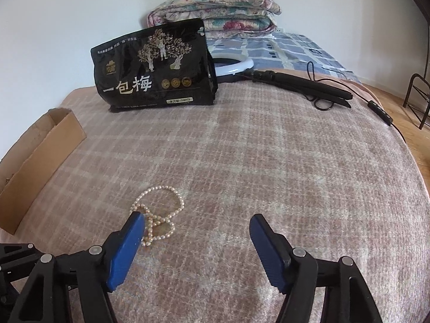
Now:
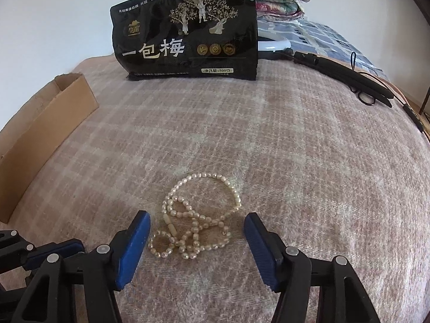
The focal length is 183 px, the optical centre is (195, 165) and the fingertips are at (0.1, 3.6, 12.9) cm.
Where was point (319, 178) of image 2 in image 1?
[251, 183]
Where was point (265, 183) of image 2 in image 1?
[204, 190]
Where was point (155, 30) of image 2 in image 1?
[128, 68]
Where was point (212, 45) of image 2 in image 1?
[173, 80]
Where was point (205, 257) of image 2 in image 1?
[157, 245]
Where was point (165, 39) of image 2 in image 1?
[136, 76]
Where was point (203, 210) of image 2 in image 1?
[157, 212]
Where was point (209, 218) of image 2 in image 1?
[161, 217]
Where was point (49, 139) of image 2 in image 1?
[48, 165]
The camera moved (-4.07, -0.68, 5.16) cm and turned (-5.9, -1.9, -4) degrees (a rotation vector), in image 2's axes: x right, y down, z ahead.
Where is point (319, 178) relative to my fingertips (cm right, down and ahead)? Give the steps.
Same point in image 1: (251, 183)
Lens distortion: too large to triangulate
Estimated depth: about 12.8 cm
Right of the camera: about 10.4 cm
Down from the camera: about 1.1 cm
Offset = (right, down, depth) - fingertips = (10.4, 1.1, 12.8) - (0.1, 3.6, 12.9) = (10.3, -2.5, -0.1) cm
Between the fingers? no
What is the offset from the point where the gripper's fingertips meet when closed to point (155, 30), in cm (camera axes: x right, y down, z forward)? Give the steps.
Same point in image 1: (128, 68)
Lens distortion: too large to triangulate
Estimated depth: about 22.0 cm
Right of the camera: about -6.1 cm
Down from the camera: about -20.7 cm
Offset = (right, down, depth) - fingertips = (-6.1, -20.7, 22.0) - (0.1, 3.6, 12.9) = (-6.2, -24.3, 9.1) cm
Between the fingers? no
